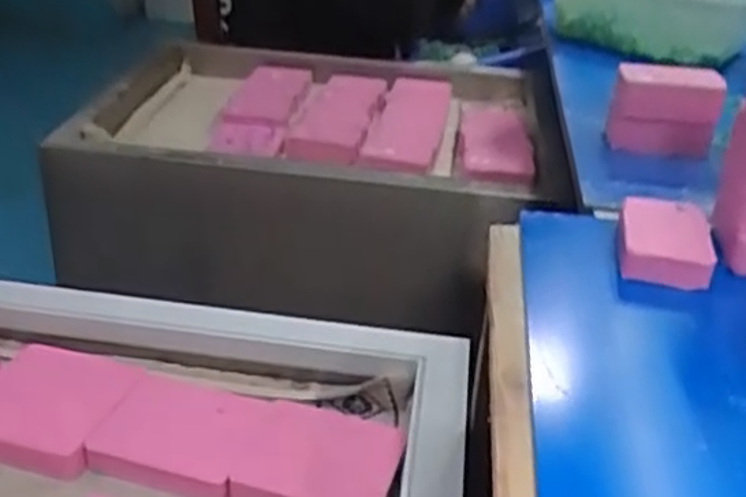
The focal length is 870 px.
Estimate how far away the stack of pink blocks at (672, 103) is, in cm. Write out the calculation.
Edges: (609, 107), (722, 107)
True span: about 8.3 cm
Apparent span = 722 - 609 = 113 px
Depth = focal length * true span / apparent span = 870 * 8.3 / 113 = 63.9 cm
